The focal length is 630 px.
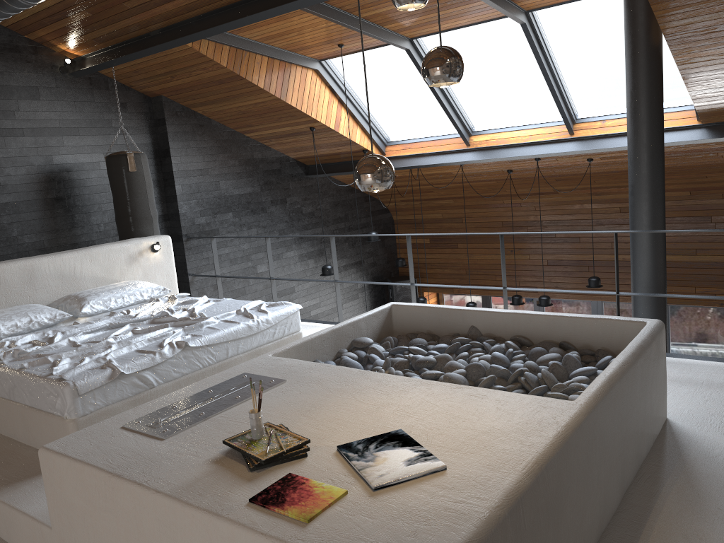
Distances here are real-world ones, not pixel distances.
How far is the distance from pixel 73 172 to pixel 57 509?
16.5ft

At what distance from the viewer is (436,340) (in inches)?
168

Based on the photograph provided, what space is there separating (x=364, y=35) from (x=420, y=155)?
2.12 m

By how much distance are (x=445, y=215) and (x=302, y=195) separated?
8.70 ft

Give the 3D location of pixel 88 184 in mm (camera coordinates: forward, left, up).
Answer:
(6928, 3019, 950)

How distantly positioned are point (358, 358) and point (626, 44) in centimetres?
343

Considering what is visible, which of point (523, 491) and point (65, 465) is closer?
point (523, 491)

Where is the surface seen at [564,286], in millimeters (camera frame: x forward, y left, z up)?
(9758, -3153, -257)

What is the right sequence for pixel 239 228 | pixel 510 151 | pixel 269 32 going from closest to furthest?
pixel 269 32 → pixel 510 151 → pixel 239 228

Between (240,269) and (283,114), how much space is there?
221 centimetres

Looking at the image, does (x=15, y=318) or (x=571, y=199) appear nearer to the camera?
(x=15, y=318)

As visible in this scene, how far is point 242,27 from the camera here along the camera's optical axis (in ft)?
20.6

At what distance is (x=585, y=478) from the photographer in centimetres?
237

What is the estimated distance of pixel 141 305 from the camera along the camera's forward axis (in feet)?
16.8

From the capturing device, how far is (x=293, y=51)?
714 centimetres

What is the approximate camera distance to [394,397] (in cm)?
272

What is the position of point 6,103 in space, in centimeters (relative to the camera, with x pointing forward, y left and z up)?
(620, 352, 165)

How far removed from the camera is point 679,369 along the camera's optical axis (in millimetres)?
4288

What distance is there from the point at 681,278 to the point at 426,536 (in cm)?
826

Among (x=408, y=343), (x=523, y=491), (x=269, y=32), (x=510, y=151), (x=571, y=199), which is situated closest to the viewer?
(x=523, y=491)

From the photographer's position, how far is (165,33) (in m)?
5.81

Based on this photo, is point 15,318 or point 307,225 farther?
point 307,225

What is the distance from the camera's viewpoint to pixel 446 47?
2.09 metres
